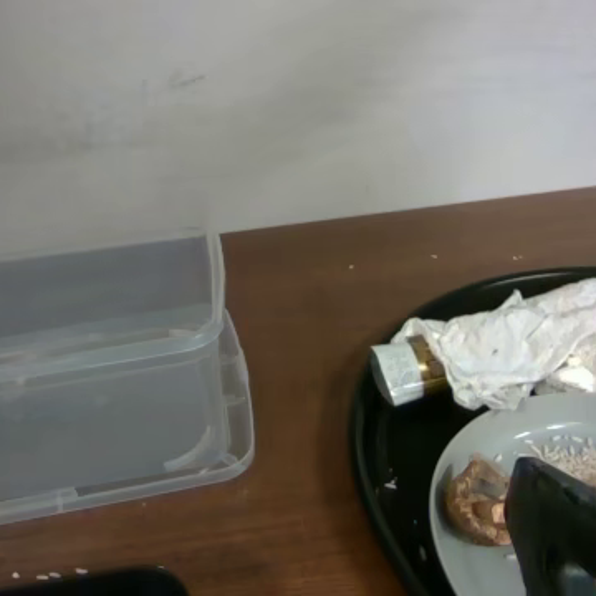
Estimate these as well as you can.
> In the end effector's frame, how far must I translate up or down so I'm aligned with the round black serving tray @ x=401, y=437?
The up/down move of the end effector in its own frame that lines it up with the round black serving tray @ x=401, y=437 is 0.144 m down.
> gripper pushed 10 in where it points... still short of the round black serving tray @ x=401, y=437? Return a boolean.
False
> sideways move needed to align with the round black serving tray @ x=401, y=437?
Roughly 0.091 m right for the round black serving tray @ x=401, y=437.
